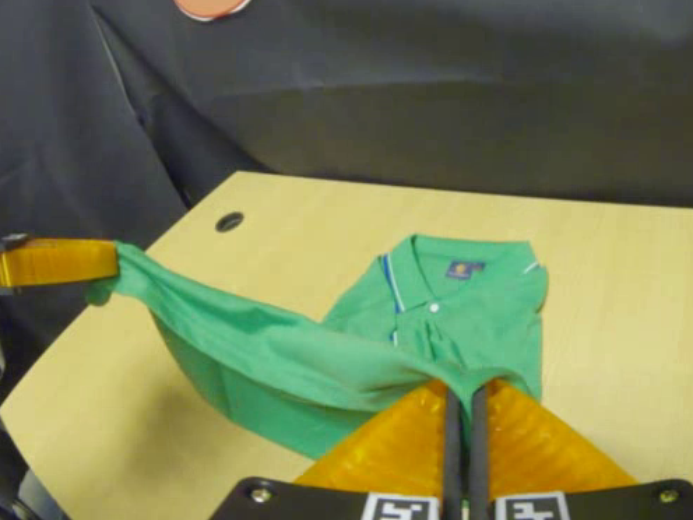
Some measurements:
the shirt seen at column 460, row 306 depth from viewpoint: 44.7 cm
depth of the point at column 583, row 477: 8.1 cm
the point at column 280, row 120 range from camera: 69.9 cm
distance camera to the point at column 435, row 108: 51.4 cm
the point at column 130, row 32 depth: 75.7 cm
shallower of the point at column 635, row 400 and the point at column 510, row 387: The point at column 510, row 387
